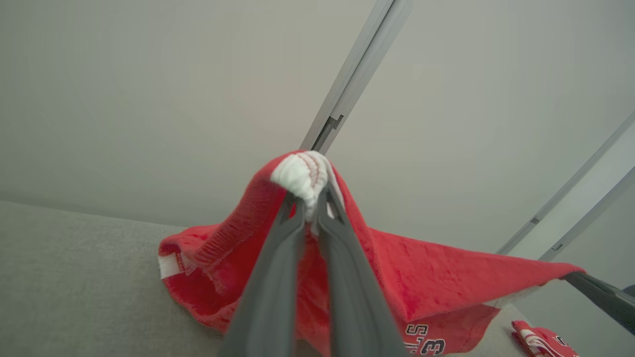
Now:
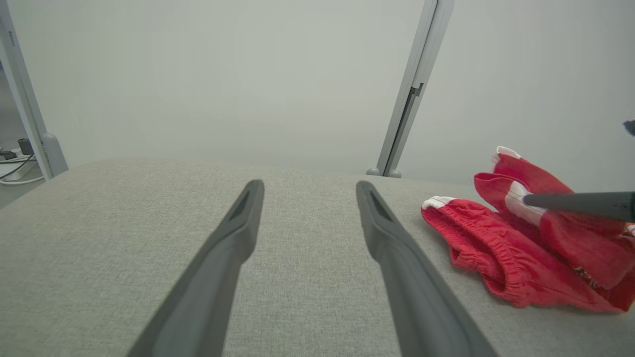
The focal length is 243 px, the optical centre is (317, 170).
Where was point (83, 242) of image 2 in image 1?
out of view
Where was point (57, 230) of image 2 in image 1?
out of view
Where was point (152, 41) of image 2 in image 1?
out of view
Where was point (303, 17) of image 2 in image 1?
out of view
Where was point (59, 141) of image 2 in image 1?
out of view
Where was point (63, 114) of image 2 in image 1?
out of view
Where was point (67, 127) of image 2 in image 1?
out of view
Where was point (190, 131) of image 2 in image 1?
out of view
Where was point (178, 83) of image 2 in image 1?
out of view
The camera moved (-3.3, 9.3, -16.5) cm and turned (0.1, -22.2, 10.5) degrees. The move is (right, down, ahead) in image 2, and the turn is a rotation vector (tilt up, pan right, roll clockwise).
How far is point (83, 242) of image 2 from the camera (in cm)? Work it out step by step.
Match in image 1: out of view, so can't triangulate
Depth by eye ≈ 23.5 cm
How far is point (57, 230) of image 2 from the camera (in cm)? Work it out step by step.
Match in image 1: out of view, so can't triangulate
Depth by eye ≈ 24.5 cm
